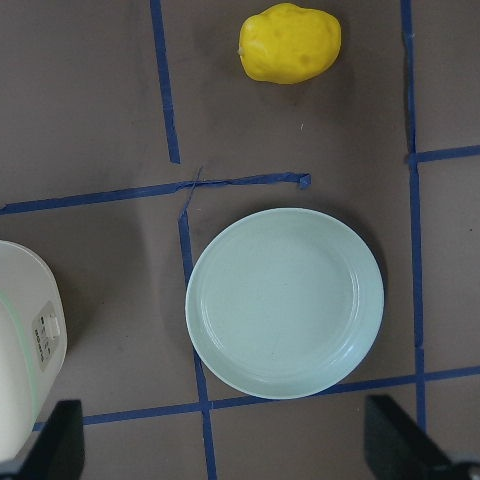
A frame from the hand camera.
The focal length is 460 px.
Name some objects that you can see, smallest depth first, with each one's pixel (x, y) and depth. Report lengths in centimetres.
- yellow bell pepper: [286, 43], 39.1 cm
- white plate: [286, 303], 47.9 cm

